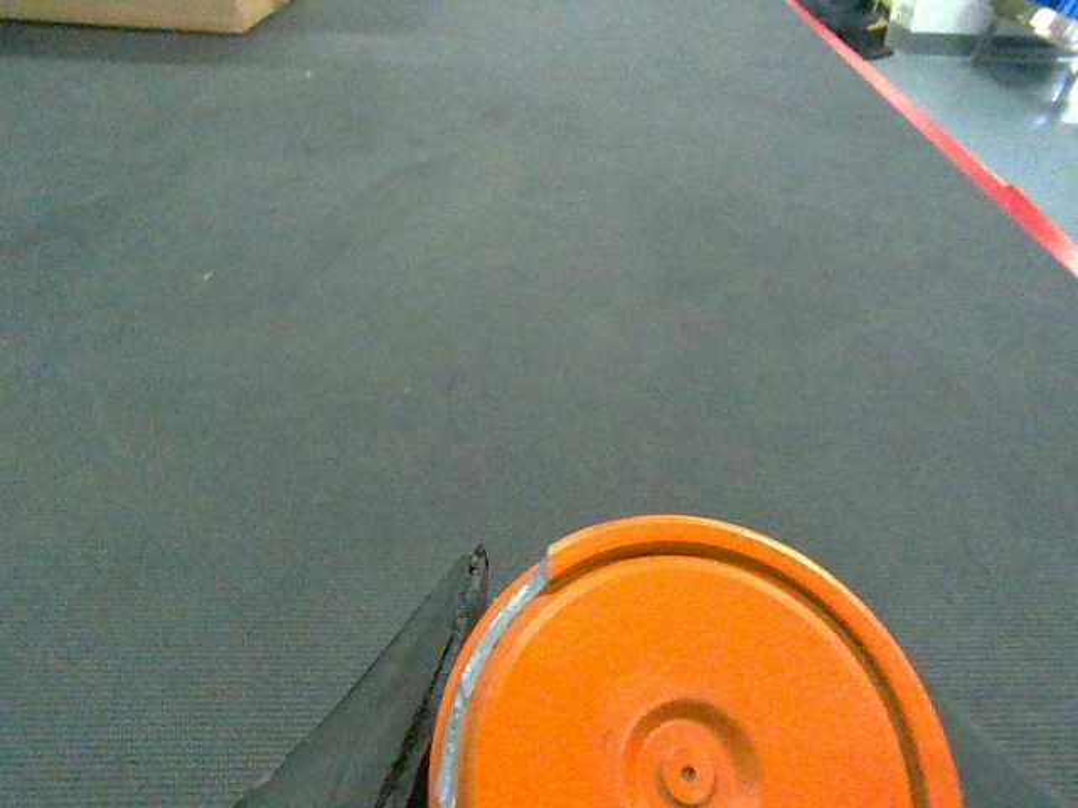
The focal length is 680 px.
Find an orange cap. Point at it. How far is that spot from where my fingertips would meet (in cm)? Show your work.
Where the fingertips would meet: pixel (612, 572), depth ≈ 10.1 cm
Orange cap: pixel (691, 675), depth ≈ 6.4 cm
Ahead = object depth - fingertip depth = 6.4 - 10.1 = -3.7 cm
Right of the fingertips ≈ 0.4 cm
Down from the fingertips ≈ 0.1 cm
Straight-line distance = sqrt(ahead^2 + right^2 + down^2) = sqrt((-3.7)^2 + 0.4^2 + 0.1^2) = 3.7 cm
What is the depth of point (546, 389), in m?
0.378
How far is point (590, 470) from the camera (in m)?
0.335
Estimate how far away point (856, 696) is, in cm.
6.4
